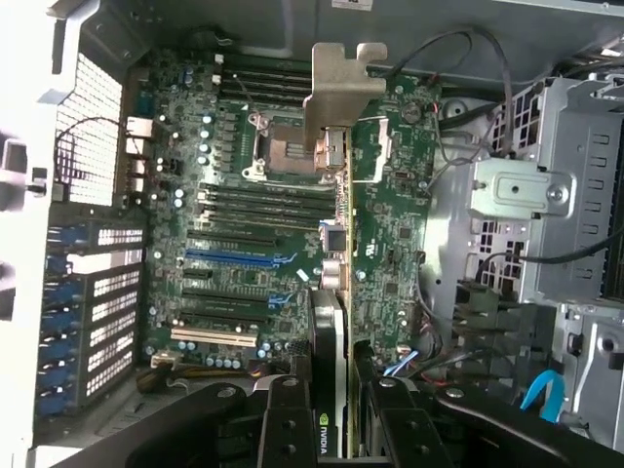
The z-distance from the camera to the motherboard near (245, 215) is 39.3 centimetres.
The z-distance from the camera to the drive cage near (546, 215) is 32.3 centimetres.
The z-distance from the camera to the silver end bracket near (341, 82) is 12.6 centimetres.
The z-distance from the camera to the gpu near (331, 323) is 14.1 centimetres.
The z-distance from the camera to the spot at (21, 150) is 36.4 centimetres.
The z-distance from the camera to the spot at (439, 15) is 28.4 centimetres.
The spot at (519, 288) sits 33.0 centimetres from the camera.
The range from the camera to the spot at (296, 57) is 38.7 centimetres.
